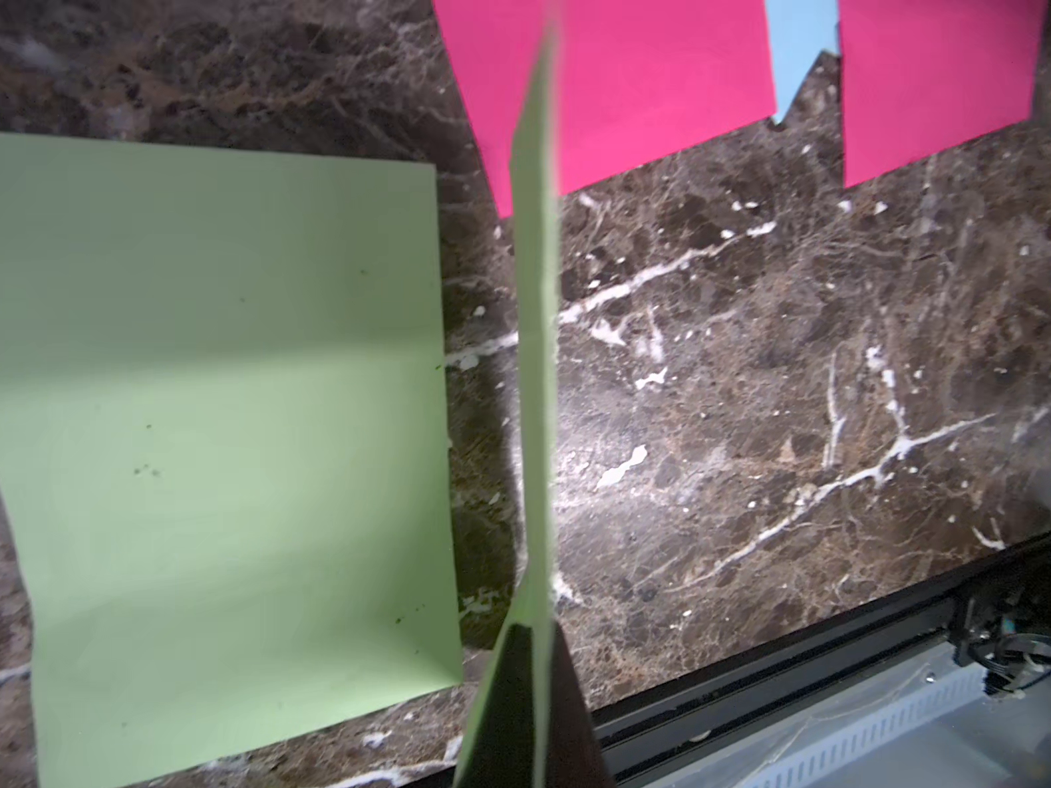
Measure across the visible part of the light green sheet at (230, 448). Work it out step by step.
Real size ≈ 22.2 cm
Edge pixels: (166, 146), (292, 735)
Size in pixels = √((292 − 166)² + (735 − 146)²) = 602 px
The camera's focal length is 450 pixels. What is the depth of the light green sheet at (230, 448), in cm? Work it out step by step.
Depth = focal length × real size / size in pixels = 450 × 22.2 / 602 = 16.6 cm
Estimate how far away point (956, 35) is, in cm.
24.4
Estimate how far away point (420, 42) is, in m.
0.16
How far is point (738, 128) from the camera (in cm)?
21.3
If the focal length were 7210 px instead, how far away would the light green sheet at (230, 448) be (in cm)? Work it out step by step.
Depth = focal length × real size / size in pixels = 7210 × 22.2 / 602 = 265.9 cm
